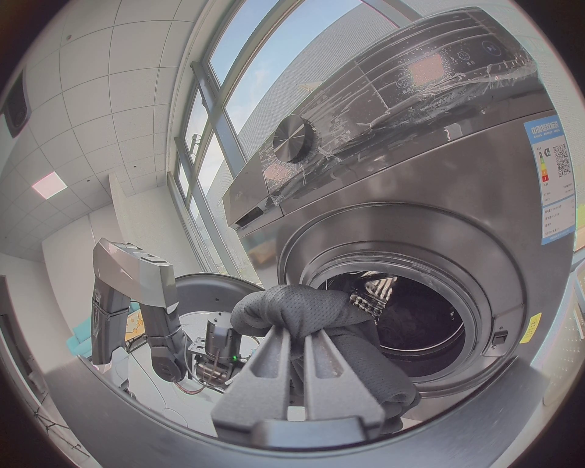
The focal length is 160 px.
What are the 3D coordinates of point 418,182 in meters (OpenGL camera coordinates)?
(0.115, 0.048, -0.118)

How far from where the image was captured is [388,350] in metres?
0.303

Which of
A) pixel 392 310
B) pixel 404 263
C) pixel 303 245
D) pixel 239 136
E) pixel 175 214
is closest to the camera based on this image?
pixel 404 263

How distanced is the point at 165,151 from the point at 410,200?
3797 millimetres

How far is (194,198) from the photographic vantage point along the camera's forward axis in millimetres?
2396

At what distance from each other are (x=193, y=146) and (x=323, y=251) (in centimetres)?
250.8

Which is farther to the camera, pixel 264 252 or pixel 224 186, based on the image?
pixel 224 186

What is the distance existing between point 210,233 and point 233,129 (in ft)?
5.642

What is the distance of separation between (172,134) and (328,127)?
3372 mm

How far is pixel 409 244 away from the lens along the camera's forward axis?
0.493ft

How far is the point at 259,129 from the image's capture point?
1.106m

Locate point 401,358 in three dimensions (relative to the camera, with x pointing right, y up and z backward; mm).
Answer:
(256, -294, -263)

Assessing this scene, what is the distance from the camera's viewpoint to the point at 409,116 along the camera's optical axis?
94mm

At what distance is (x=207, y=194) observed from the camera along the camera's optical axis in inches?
89.21

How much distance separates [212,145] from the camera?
1673 mm

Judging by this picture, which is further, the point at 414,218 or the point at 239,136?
the point at 239,136

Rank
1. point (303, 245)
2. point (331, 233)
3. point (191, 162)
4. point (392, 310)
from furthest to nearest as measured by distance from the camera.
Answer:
1. point (191, 162)
2. point (392, 310)
3. point (303, 245)
4. point (331, 233)

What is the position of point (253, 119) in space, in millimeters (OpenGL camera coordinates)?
(-322, 936, -1108)

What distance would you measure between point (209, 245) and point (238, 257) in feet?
3.810

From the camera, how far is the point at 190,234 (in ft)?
10.284

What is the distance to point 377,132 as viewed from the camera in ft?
0.388

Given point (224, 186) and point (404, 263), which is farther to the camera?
point (224, 186)

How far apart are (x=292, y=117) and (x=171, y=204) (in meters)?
4.194
